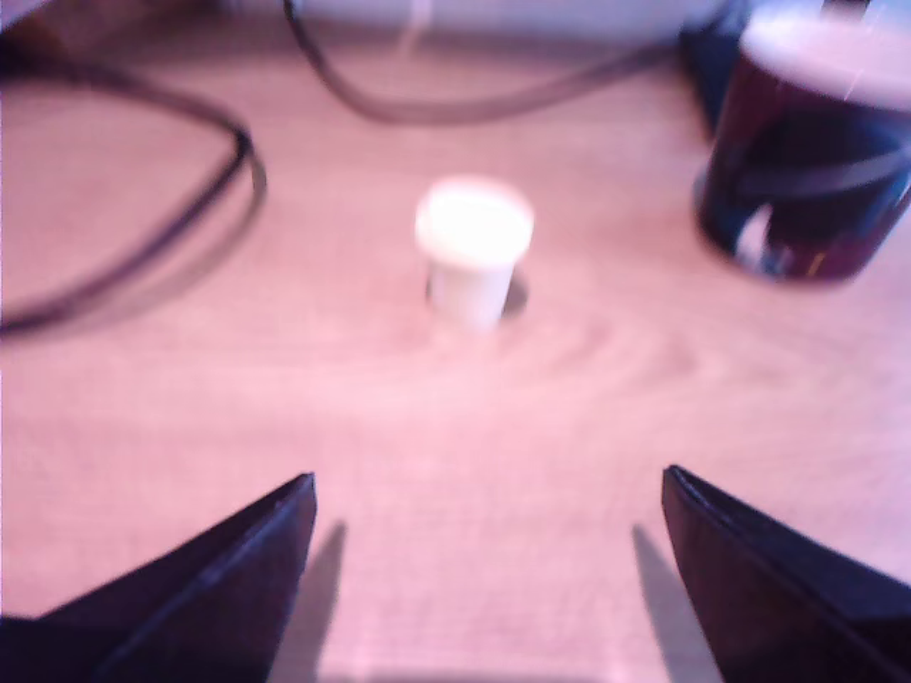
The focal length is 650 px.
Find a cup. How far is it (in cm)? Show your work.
Pixel: (476, 221)
Opposite edges: (415, 227), (515, 267)
Apparent size = sqrt((515 - 415)^2 + (267 - 227)^2) = 108 px
Real size ≈ 3.4 cm
Depth = focal length * real size / apparent size = 650 * 3.4 / 108 = 20.5 cm
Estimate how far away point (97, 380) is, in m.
0.199
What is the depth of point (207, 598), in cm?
9.1
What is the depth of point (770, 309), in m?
0.241
